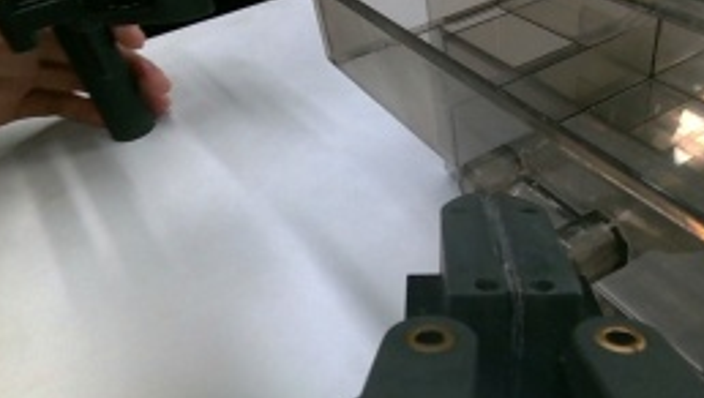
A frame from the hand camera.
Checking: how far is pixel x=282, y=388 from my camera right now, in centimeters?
It's about 19.2 centimeters away.
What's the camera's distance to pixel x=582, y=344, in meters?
The camera is 0.064 meters from pixel x=582, y=344.
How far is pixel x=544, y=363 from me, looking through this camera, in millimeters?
The camera is 74 millimeters from pixel x=544, y=363.
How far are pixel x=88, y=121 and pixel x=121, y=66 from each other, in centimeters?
Looks like 5.5 centimeters.
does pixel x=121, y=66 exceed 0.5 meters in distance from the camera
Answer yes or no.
No.
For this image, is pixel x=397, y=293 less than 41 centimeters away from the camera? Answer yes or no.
Yes.
